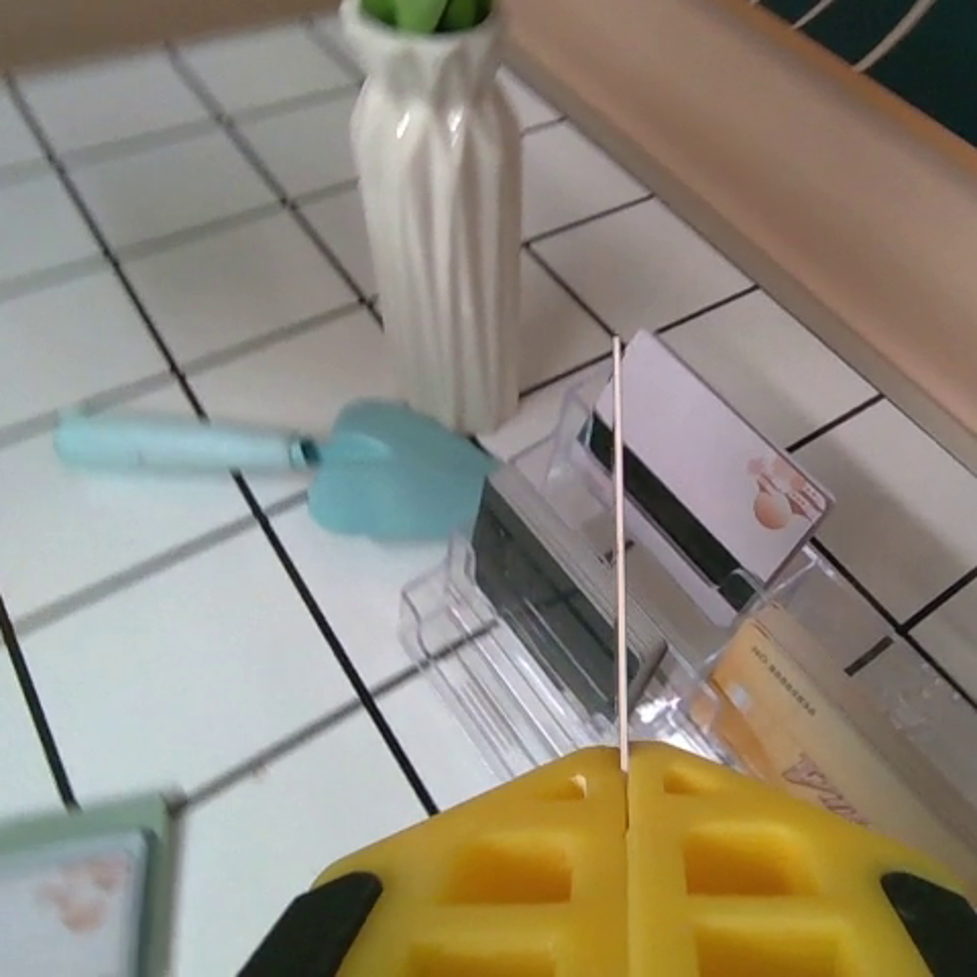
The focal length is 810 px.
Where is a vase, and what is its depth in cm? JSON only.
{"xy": [436, 131], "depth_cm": 25.9}
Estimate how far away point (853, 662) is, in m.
0.334
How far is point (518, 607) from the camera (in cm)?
29.0
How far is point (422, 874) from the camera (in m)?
0.064
